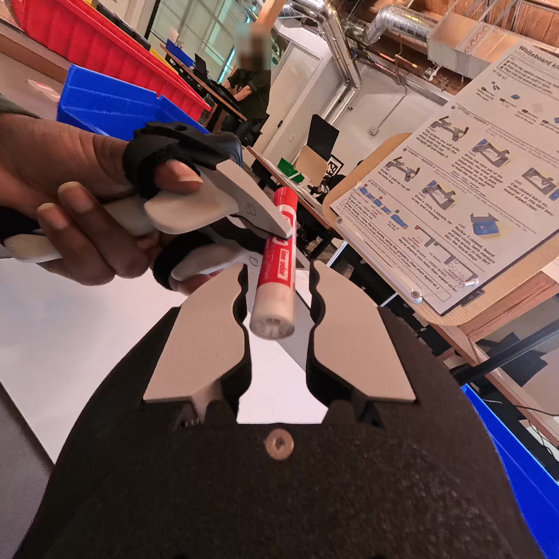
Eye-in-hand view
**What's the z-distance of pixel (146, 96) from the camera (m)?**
0.484 metres

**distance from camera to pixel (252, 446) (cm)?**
4.9 centimetres

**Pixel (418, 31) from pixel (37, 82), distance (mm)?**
3927 millimetres

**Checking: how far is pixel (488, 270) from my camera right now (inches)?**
14.6 inches

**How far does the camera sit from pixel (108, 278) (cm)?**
14.7 centimetres

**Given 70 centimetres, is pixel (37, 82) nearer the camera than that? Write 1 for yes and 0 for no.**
1

